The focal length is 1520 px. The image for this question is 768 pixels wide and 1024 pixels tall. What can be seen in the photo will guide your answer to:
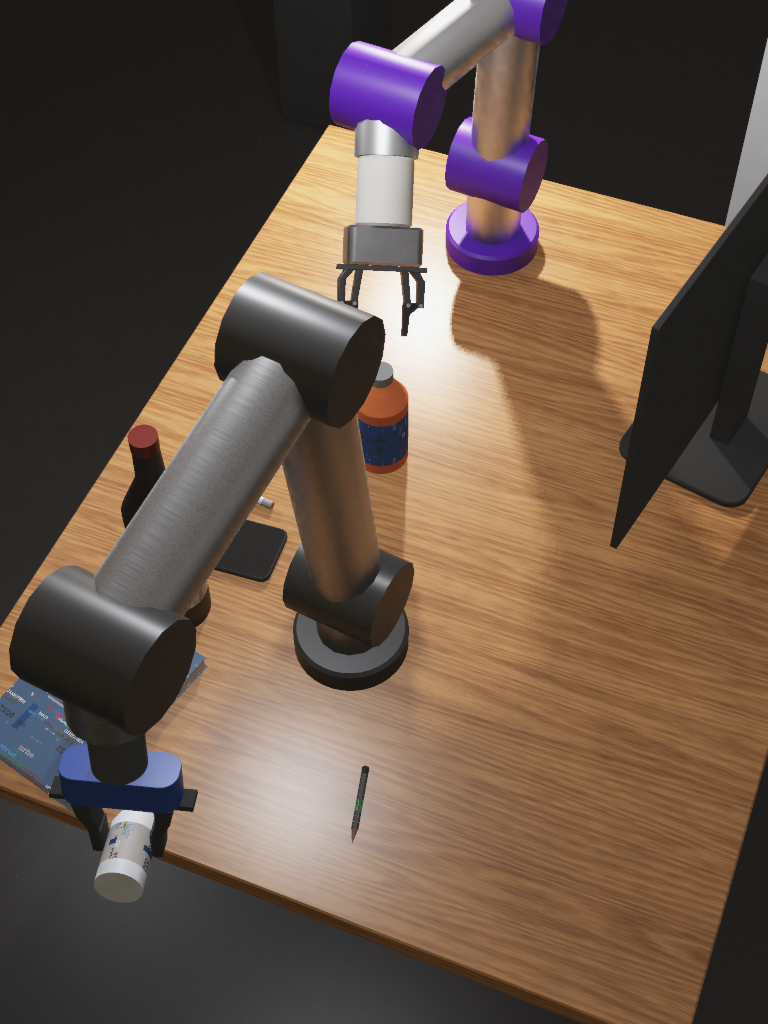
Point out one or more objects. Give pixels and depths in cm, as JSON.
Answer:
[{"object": "bottle", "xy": [125, 857], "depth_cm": 129.7}]

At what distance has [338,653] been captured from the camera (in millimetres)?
1656

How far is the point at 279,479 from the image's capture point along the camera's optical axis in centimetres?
184.6

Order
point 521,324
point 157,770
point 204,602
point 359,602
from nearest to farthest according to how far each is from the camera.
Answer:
point 157,770, point 359,602, point 204,602, point 521,324

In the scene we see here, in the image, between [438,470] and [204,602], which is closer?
[204,602]

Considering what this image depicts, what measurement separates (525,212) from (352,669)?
76.0 cm

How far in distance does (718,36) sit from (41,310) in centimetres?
186.0

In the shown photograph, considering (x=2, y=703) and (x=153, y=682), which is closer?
(x=153, y=682)

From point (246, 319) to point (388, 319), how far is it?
810 mm

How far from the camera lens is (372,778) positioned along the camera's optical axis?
160.3cm

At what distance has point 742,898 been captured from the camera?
8.136 ft

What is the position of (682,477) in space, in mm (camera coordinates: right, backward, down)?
(360, -1831, -42)

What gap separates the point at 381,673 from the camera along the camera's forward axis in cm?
165.2

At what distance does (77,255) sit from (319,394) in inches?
92.14

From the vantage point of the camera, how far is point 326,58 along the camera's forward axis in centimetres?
348.8

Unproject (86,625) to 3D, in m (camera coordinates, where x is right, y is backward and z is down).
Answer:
(-0.222, -1.132, 0.085)

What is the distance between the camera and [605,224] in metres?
2.11

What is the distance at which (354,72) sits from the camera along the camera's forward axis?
67.14 inches
